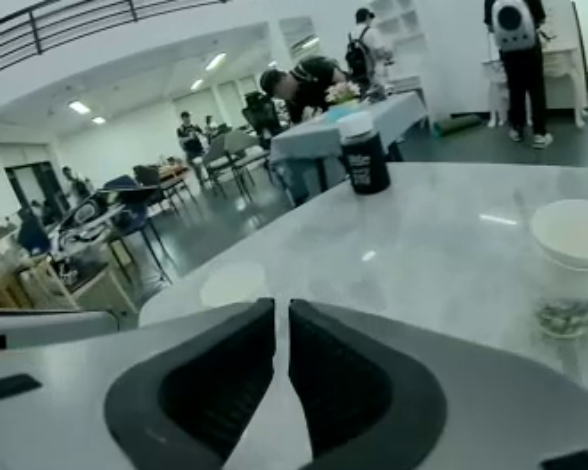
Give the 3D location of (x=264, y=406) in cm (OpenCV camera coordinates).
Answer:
(-2.5, 15.7, 23.4)

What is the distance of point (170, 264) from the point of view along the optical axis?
91.37 inches

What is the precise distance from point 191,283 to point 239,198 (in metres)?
2.96

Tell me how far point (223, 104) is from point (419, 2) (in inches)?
162.49

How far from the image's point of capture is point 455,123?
2732 millimetres

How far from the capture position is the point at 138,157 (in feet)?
16.23

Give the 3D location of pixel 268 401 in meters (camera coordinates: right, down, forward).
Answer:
(-0.022, 0.154, 0.238)

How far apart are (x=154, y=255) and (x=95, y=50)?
3.13 meters

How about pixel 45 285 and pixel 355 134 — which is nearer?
pixel 355 134

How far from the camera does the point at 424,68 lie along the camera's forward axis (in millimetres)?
2813

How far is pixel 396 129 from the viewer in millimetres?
1243

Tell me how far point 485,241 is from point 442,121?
3332 millimetres

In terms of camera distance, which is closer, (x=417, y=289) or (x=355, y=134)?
(x=417, y=289)

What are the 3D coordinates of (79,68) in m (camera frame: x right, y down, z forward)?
(-2.985, -2.132, 2.583)

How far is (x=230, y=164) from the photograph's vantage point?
2891 mm

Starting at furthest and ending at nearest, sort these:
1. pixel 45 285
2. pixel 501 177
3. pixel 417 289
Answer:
1. pixel 45 285
2. pixel 501 177
3. pixel 417 289

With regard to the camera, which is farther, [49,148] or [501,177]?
[49,148]

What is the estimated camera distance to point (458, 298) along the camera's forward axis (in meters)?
0.26

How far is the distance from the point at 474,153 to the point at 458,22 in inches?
68.06

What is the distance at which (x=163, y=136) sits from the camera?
5.06 metres

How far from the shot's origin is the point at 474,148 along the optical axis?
7.293ft

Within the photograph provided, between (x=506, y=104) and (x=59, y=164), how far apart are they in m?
7.22

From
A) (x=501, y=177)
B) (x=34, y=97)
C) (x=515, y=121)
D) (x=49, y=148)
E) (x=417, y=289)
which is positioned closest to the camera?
(x=417, y=289)
